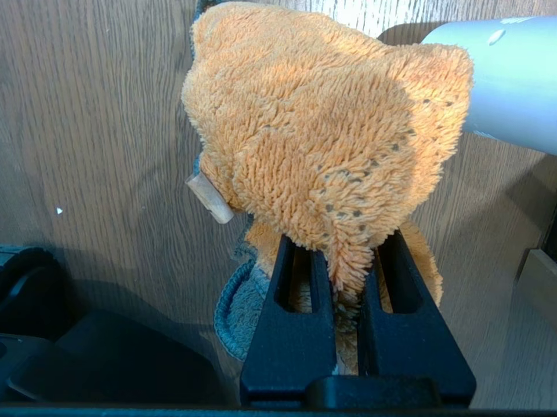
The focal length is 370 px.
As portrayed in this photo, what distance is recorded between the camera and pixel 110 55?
388 millimetres

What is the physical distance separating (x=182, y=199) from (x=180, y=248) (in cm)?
6.6

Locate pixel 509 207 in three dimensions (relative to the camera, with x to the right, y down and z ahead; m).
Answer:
(0.245, -0.002, 0.377)

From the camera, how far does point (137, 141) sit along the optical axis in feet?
1.380

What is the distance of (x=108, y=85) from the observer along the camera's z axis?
1.315ft

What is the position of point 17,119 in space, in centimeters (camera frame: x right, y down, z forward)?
(-28.4, -9.8, 42.6)

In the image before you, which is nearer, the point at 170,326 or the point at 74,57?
the point at 74,57

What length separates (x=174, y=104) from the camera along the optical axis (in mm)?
401

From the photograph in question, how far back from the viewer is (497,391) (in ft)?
1.563

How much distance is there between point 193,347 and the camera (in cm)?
52.1

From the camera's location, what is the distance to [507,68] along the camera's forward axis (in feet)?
0.661

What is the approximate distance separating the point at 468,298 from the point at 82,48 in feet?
1.649

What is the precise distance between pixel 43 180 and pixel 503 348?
0.595 meters

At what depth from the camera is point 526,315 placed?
42.5 cm

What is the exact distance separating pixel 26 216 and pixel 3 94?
144mm

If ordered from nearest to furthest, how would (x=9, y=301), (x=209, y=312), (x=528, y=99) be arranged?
(x=528, y=99) < (x=9, y=301) < (x=209, y=312)

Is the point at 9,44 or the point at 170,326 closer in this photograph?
the point at 9,44

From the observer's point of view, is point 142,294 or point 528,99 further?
point 142,294

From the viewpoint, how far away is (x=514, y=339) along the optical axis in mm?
440

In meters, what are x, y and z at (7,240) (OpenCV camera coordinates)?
(-0.339, 0.040, 0.492)

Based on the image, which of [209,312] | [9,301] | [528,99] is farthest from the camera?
[209,312]

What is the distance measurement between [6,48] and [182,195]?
225 millimetres

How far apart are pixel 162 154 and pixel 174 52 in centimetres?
10.9
